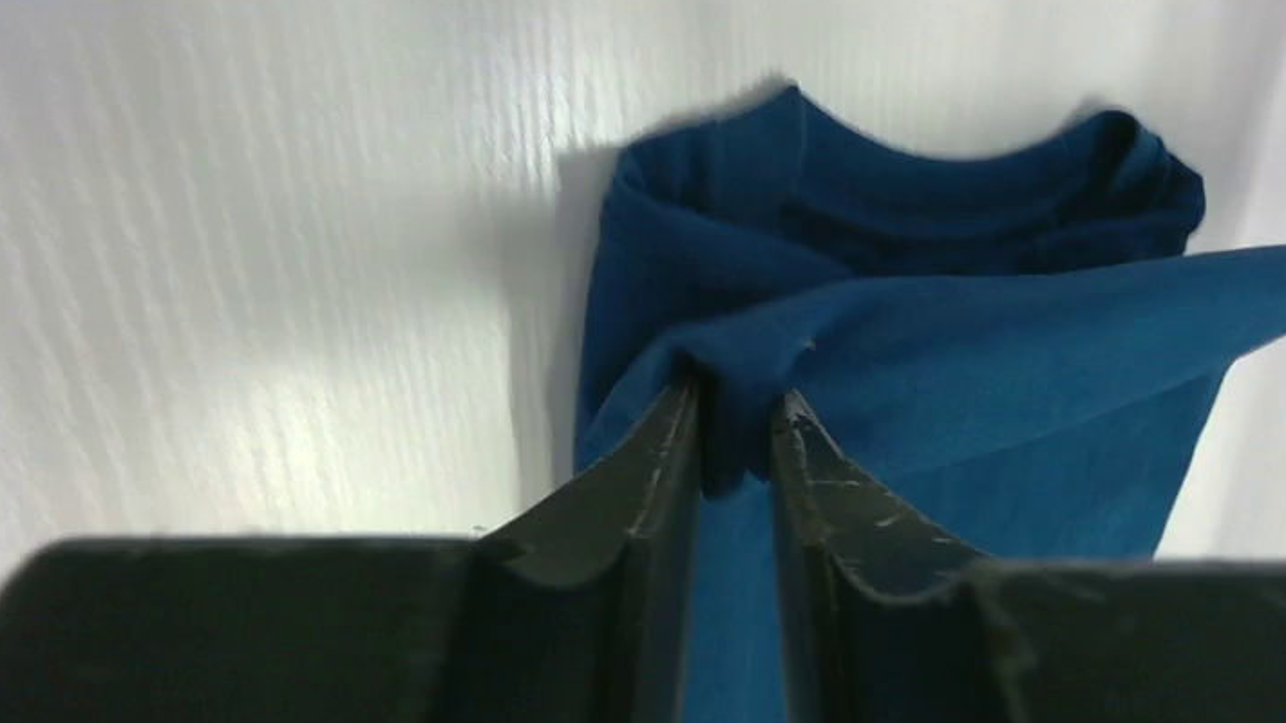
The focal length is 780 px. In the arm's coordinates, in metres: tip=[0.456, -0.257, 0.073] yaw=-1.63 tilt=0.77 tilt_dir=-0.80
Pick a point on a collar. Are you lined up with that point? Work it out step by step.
Collar: at (925, 172)
Spot straight below the gripper: (631, 343)
Gap right in the picture ≈ 0.099 m
Gap up in the picture ≈ 0.031 m
Picture right, in the arm's axes = (cos(yaw), sin(yaw)) = (cos(-1.63), sin(-1.63)) = (-0.059, -0.998)
Picture up, in the arm's axes = (-sin(yaw), cos(yaw)) = (0.998, -0.059)
Move = gap right × picture right + gap up × picture up = 0.099 × (-0.059, -0.998) + 0.031 × (0.998, -0.059) = (0.025, -0.101) m
New position = tip + move = (0.456, -0.257) + (0.025, -0.101) = (0.481, -0.358) m
Length of the move = √(0.025² + (-0.101)²) = 0.104 m
Lined up (within 0.02 m)? 0.104 ≥ 0.02, so no
